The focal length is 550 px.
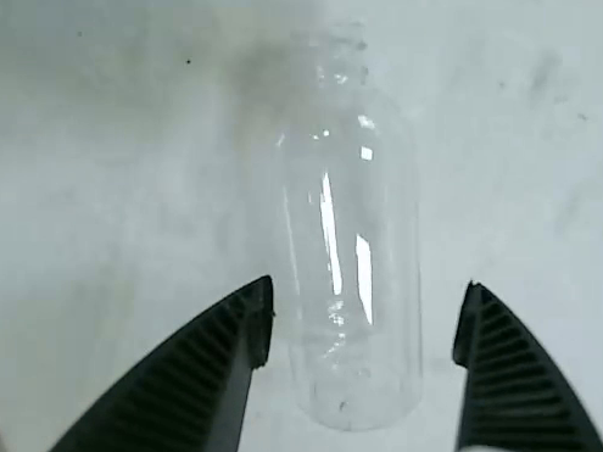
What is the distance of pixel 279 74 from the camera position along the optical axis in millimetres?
168

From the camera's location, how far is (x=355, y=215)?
0.180m

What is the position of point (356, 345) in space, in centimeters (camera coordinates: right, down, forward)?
(1.9, 4.2, 19.3)

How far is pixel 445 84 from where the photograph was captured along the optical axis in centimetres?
17.3

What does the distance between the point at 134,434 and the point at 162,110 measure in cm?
10.8

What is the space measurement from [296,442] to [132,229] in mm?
99

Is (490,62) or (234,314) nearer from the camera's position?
(234,314)

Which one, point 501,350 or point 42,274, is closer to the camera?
point 501,350

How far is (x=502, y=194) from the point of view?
7.22 inches

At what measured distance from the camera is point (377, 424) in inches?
8.02

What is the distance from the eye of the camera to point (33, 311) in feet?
0.601

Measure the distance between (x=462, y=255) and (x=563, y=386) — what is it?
96mm

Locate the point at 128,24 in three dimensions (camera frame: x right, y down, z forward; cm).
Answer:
(-4.9, -5.7, 16.2)

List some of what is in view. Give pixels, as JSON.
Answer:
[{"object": "clear bottle", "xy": [352, 255]}]

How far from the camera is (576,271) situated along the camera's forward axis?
0.192 m

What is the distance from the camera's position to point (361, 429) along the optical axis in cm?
20.4

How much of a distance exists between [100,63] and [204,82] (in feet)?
0.097
